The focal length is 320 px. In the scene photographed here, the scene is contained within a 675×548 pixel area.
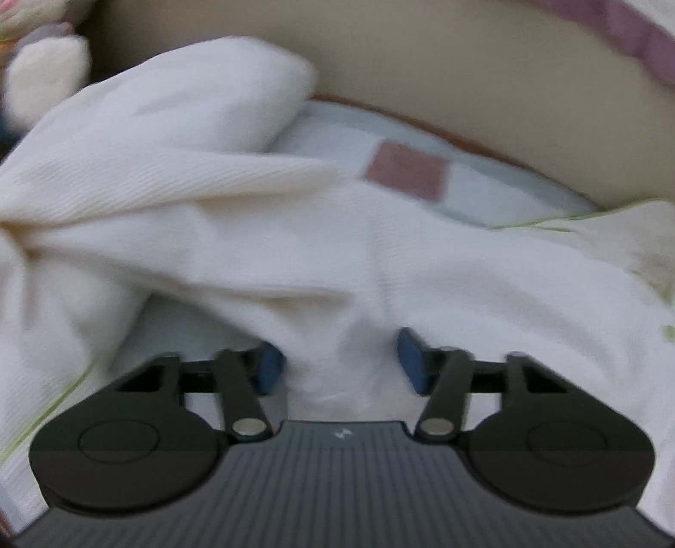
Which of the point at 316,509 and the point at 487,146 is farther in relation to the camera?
the point at 487,146

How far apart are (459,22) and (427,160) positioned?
0.498ft

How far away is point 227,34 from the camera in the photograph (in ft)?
0.91

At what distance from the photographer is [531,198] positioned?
0.30 metres

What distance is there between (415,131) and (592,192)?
0.695 feet

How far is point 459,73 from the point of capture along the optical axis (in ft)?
0.78

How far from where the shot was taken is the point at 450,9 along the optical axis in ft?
0.62

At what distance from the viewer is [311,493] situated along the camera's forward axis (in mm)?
46

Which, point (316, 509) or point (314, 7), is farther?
point (314, 7)

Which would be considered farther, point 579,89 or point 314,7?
point 314,7

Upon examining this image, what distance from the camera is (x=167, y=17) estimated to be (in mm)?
264

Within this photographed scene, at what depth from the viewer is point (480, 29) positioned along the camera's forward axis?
19.4 centimetres

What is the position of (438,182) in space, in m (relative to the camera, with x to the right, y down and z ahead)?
(0.101, -0.091, 0.303)

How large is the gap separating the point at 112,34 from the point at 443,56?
1.549ft

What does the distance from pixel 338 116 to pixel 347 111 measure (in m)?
0.01

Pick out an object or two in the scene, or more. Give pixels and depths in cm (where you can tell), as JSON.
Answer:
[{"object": "white garment", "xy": [294, 252]}, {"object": "bed", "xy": [406, 170], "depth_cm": 30.5}]

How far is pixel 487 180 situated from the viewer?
1.017 ft

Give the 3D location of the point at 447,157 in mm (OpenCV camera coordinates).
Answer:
(119, -126, 320)
